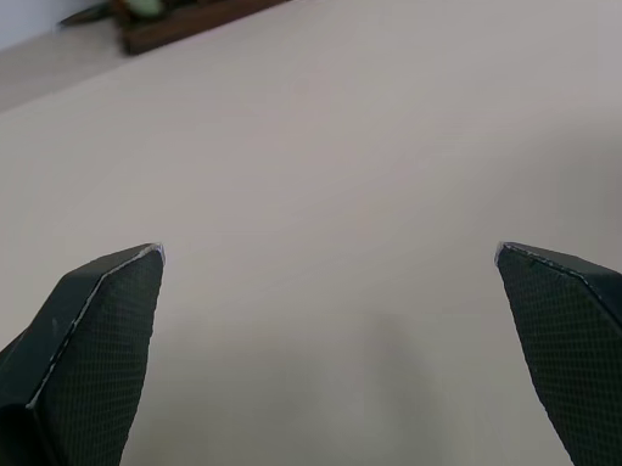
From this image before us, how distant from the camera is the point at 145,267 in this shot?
9.2 cm

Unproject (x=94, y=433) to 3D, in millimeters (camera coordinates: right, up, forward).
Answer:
(-30, -28, 66)

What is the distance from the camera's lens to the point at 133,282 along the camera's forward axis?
8.4 centimetres

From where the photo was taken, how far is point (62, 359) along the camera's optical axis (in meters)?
0.059

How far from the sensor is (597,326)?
7.3cm

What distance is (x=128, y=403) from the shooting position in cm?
7.9

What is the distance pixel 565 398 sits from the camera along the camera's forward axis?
0.267 feet

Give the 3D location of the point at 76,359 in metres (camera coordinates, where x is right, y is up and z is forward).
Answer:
(-0.031, -0.017, 0.062)

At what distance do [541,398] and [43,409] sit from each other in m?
0.082

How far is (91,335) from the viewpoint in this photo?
0.216ft

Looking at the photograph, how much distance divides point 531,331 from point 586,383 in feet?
0.059

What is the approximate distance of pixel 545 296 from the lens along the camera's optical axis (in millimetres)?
88

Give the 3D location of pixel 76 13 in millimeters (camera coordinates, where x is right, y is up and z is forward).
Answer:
(-282, 264, 552)

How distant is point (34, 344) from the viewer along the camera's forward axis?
6.0 cm
